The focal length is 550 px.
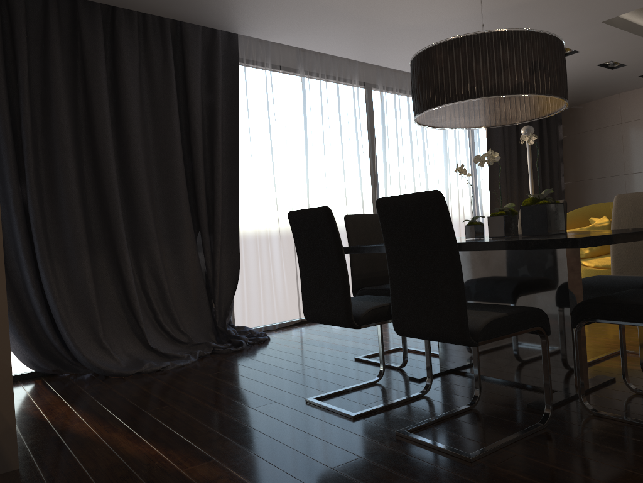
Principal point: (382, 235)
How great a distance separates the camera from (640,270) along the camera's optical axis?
3232mm

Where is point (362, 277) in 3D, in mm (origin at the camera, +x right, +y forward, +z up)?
(-131, 3678, -277)

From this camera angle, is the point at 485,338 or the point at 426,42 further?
the point at 426,42

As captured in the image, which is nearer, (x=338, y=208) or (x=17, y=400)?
(x=17, y=400)

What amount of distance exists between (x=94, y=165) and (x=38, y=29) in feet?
3.12

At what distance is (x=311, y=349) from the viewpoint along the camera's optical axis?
410cm

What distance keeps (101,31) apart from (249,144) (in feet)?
4.76

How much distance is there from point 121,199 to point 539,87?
306 centimetres

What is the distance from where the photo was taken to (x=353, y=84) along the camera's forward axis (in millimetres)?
5870

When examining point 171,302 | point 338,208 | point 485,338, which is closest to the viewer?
point 485,338

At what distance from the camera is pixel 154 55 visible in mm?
4228

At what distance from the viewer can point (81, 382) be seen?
139 inches

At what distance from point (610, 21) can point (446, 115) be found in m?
2.83

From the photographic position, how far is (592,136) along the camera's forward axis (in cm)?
793

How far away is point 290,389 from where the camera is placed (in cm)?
305

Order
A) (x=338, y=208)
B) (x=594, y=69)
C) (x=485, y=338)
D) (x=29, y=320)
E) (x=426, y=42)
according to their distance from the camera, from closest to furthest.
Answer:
(x=485, y=338) < (x=29, y=320) < (x=426, y=42) < (x=338, y=208) < (x=594, y=69)

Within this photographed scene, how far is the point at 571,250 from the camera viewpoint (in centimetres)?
260

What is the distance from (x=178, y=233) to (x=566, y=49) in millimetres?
4065

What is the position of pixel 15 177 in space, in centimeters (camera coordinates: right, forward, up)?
(-235, 354, 37)

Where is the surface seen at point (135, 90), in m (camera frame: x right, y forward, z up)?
(-1.82, 4.08, 1.07)

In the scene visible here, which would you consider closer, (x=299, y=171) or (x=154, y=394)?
(x=154, y=394)

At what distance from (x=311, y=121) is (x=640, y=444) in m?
4.36

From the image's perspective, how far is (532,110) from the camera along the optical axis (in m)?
2.93
